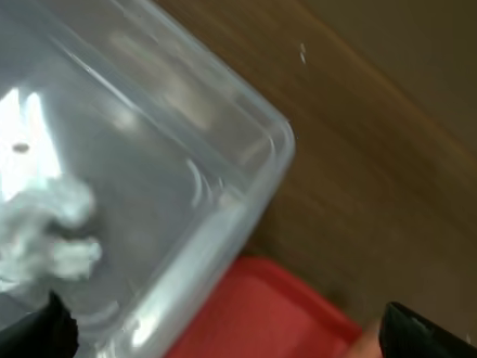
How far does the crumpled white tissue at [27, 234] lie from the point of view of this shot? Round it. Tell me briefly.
About 24 centimetres.
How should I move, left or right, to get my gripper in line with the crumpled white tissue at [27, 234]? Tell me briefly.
Going by the photo, left.
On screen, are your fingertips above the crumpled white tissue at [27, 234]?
No.
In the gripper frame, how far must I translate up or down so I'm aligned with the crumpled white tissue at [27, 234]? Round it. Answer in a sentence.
You'd move 6 centimetres down.
